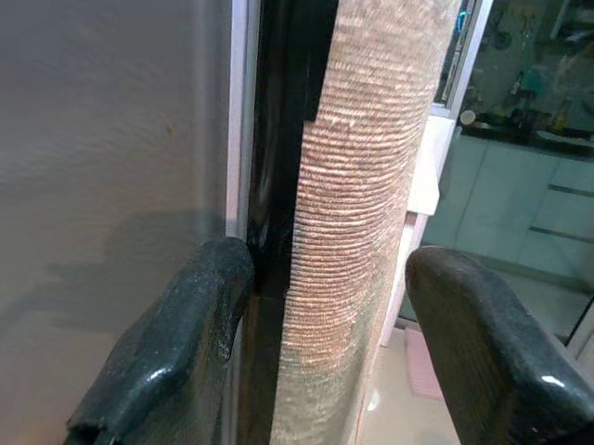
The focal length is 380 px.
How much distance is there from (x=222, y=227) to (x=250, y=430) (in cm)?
6.7

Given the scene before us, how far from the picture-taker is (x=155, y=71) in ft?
0.302

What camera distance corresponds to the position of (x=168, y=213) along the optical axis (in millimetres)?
114

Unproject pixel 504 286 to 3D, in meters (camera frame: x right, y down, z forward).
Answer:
(0.038, 0.012, 0.070)

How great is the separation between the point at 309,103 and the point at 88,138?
66 millimetres

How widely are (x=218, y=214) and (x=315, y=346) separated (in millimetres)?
48

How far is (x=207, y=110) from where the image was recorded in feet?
0.310

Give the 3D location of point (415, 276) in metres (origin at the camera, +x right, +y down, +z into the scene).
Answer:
(0.029, 0.014, 0.094)

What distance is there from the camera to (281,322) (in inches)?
4.07

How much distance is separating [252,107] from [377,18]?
0.030 meters

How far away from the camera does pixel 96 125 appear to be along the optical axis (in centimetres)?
10.2

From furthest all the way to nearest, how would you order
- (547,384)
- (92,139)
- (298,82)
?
(92,139) > (298,82) > (547,384)

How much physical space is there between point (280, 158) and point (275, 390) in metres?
0.072

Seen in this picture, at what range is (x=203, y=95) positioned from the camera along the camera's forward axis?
0.302ft

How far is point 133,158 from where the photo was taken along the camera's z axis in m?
0.106

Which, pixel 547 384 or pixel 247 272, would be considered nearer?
pixel 547 384

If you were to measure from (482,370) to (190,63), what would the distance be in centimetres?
8.8

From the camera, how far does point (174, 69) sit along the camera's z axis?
0.297ft

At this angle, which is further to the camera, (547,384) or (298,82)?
(298,82)

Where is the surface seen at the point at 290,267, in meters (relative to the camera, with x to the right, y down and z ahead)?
(-0.002, 0.011, 0.094)

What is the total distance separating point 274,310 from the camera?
0.101 metres

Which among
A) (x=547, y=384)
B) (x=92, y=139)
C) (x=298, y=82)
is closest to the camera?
(x=547, y=384)

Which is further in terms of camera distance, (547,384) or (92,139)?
(92,139)
